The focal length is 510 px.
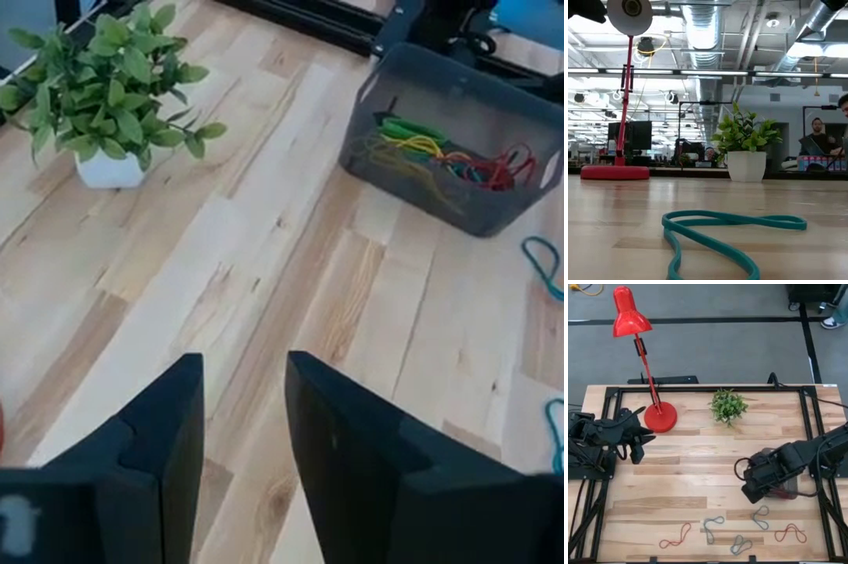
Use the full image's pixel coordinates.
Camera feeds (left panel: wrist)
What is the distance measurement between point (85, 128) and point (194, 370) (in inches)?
13.59

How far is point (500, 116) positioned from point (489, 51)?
0.566ft

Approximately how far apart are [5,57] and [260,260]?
187.6cm

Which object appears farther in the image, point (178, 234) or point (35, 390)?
point (178, 234)

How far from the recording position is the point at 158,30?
1.299ft

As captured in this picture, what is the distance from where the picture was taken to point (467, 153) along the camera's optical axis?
0.61m

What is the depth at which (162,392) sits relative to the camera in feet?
0.27

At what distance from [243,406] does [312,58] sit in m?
0.48

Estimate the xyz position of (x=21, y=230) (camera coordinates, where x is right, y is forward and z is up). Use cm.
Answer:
(-23.2, 42.4, 4.6)

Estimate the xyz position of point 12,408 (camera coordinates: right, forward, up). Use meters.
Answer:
(-0.196, 0.343, -0.092)

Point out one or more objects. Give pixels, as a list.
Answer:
- dark see-through bin [458, 141]

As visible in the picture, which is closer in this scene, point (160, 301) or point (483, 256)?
point (160, 301)

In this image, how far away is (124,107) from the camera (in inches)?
14.29

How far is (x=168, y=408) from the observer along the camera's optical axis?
7.6 cm

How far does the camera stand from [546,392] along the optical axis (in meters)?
0.46

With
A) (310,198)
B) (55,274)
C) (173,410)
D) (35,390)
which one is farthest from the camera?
(310,198)

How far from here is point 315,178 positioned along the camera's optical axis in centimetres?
54.6

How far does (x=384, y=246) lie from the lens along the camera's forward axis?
0.51 metres
